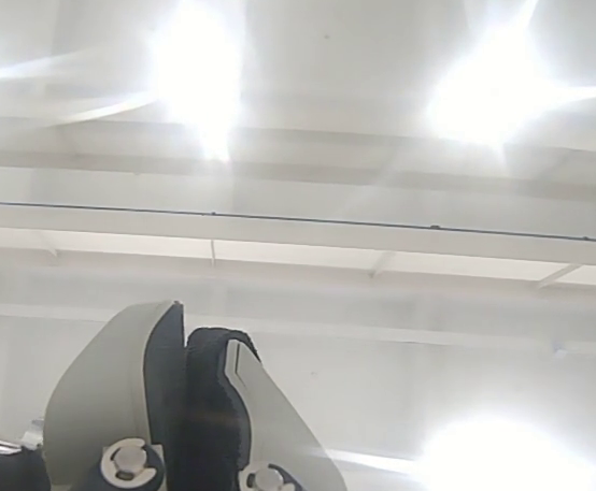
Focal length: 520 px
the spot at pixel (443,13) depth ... 15.9 ft.
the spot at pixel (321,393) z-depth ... 15.4 ft.
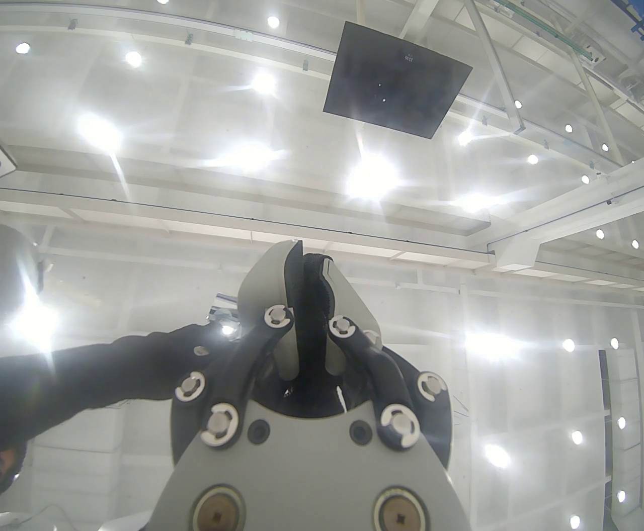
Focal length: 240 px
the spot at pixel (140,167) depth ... 14.7 ft.
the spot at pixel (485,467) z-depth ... 12.8 ft.
